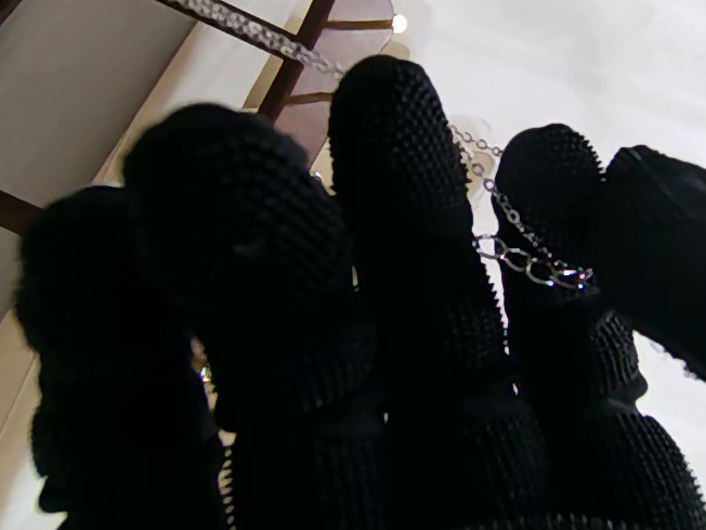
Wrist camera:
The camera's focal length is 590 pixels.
The distance between the lens and the spot at x=147, y=61 is 487 mm.
Ranking the spot at x=614, y=40 and the spot at x=383, y=490 by depth, the farther comes out as the spot at x=614, y=40.
Checking the spot at x=525, y=260 against the spot at x=100, y=78, the farther from the camera turns out to be the spot at x=100, y=78.
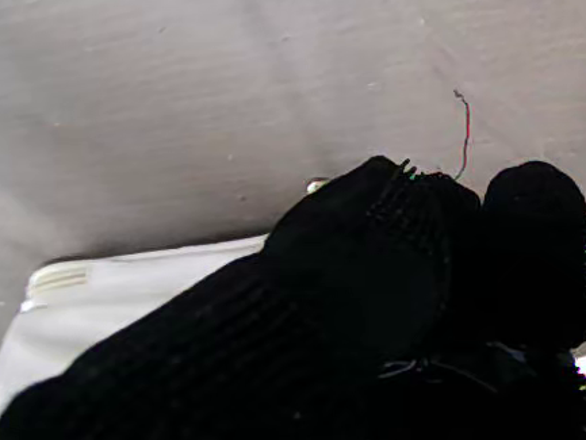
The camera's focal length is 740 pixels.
The distance between the lens and the spot at x=53, y=110 is 284 mm.
Ranking the spot at x=251, y=48 and the spot at x=2, y=248 by depth, the farther comes out as the spot at x=2, y=248.
Checking the spot at x=380, y=129 against the spot at x=18, y=184, the farther from the camera turns out to be the spot at x=18, y=184.
